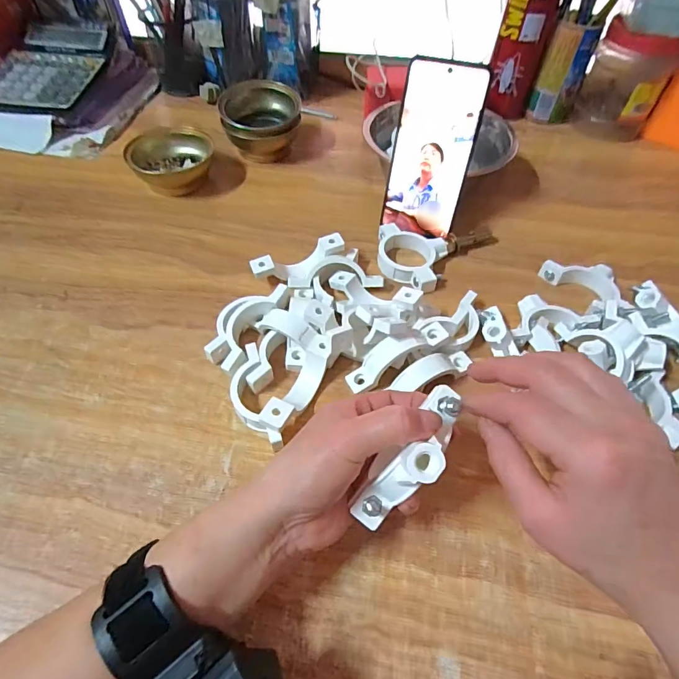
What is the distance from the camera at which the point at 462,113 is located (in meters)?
0.394

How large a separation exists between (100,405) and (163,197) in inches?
10.91

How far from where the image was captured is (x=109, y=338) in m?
0.373

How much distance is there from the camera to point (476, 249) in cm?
45.4

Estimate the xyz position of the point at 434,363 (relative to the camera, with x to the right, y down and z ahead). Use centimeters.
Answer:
(7.3, 1.9, 33.1)

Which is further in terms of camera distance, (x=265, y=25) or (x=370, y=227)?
(x=265, y=25)

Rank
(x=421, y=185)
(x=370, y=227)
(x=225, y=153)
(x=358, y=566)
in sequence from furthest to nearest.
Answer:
(x=225, y=153)
(x=370, y=227)
(x=421, y=185)
(x=358, y=566)

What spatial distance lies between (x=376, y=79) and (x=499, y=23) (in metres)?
0.195

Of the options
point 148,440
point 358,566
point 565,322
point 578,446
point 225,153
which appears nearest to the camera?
point 578,446

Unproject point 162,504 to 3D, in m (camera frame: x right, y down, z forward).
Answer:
(-0.119, 0.111, 0.289)

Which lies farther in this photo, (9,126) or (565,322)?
(9,126)

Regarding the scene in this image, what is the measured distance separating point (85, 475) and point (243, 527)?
0.522ft

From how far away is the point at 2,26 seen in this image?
2.007 ft

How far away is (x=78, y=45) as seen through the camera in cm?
60.2

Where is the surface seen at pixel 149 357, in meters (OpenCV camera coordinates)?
(-0.160, 0.015, 0.360)

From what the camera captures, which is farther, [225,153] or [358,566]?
[225,153]

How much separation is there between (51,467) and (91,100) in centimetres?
52.1

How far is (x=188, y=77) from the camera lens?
2.124 ft

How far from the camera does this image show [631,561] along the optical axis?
0.173m

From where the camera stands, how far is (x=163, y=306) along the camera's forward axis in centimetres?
39.4

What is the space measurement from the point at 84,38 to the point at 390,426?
726 millimetres

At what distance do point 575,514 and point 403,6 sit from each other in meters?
0.681

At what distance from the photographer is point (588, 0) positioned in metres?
0.544
